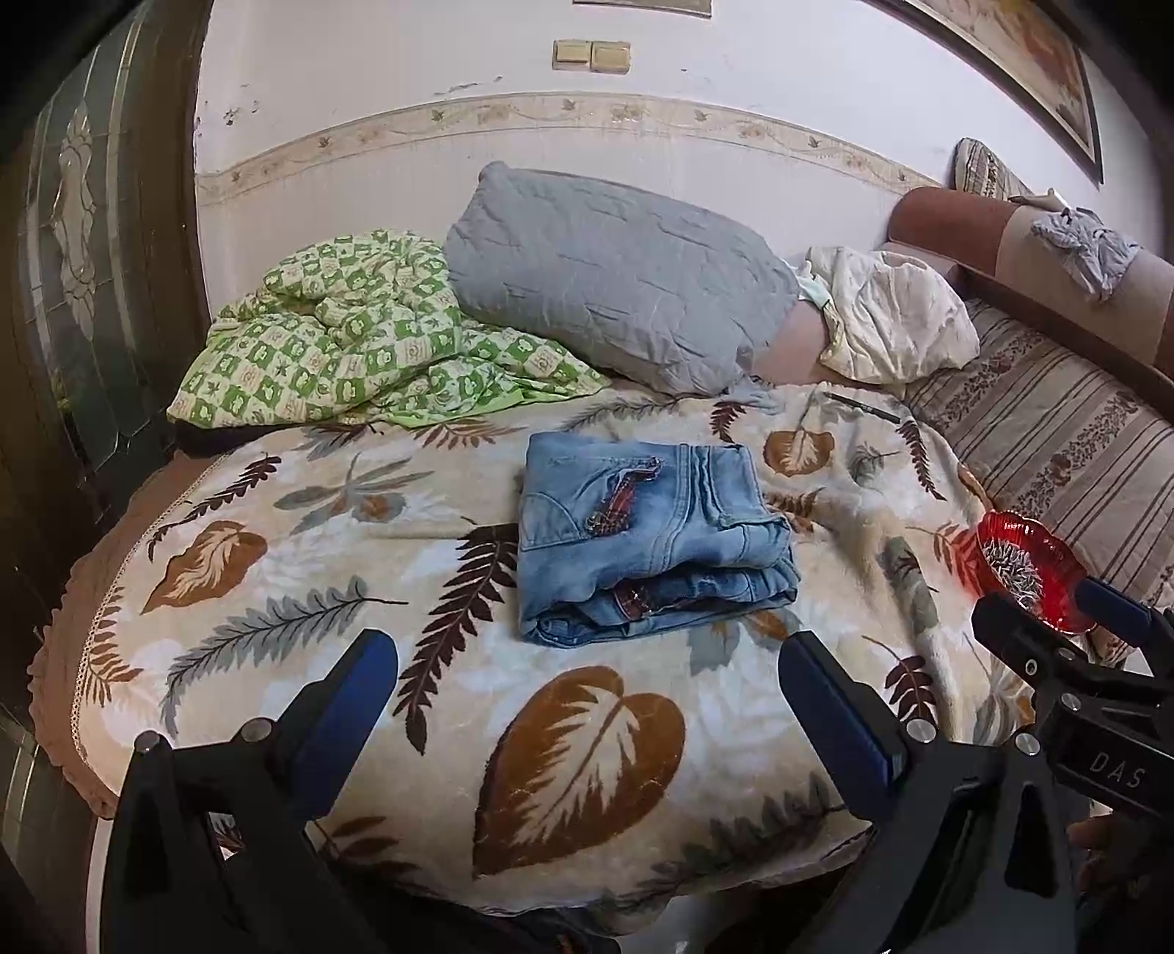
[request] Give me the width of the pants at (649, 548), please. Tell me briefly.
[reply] About 20.1 centimetres, judging by the image.
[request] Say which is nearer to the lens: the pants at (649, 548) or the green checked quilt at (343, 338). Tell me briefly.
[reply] The pants, I think.
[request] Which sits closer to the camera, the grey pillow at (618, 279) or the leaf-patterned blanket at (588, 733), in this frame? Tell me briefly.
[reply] the leaf-patterned blanket
